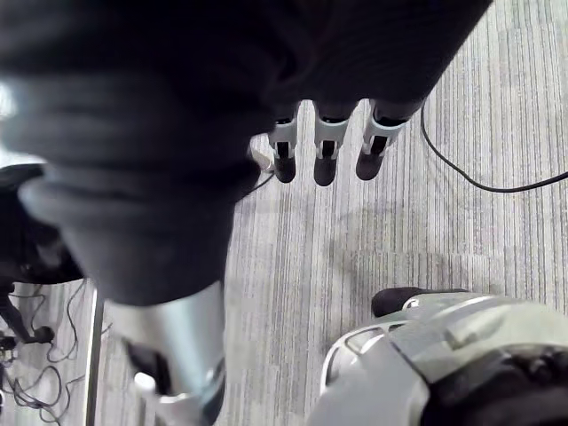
Judging by eye, pixel (388, 329) is sixteen centimetres from the camera.
Measured from the camera, pixel (426, 343) is fourteen centimetres away.
The direct distance between pixel (323, 177) and pixel (56, 406) works out to one hundred eighteen centimetres.
Seen from the camera, pixel (87, 226) lies at a depth of six centimetres.
Pixel (354, 208) and pixel (405, 87) sit about fifty-two centimetres from each other.
